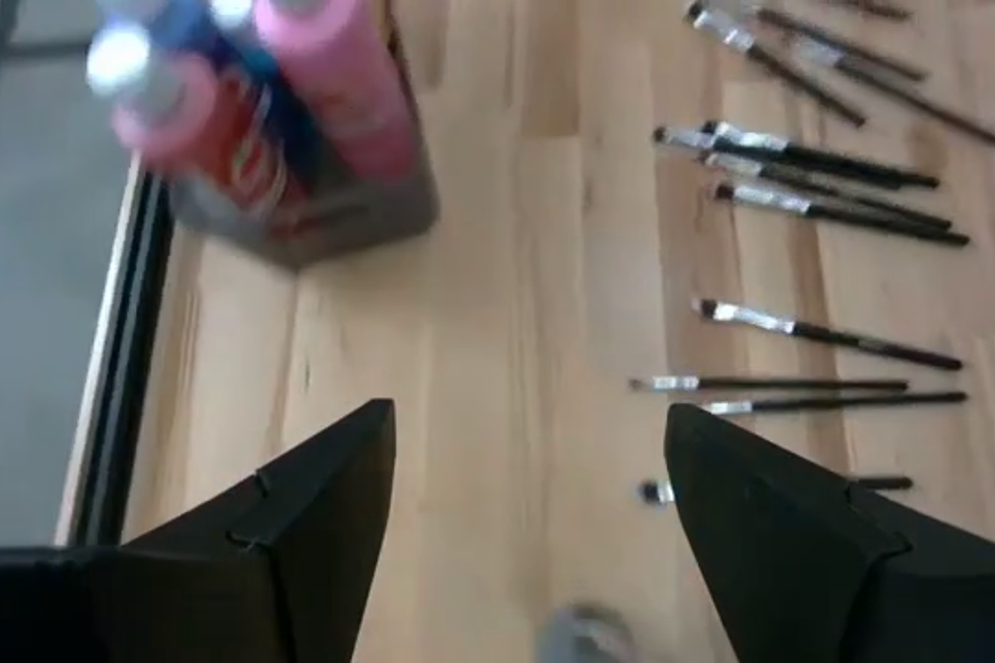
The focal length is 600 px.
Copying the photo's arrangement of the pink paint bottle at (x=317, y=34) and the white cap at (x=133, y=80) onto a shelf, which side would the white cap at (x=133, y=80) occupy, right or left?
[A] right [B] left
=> [B] left
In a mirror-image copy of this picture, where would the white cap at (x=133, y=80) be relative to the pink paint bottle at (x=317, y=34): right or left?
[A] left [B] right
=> [B] right
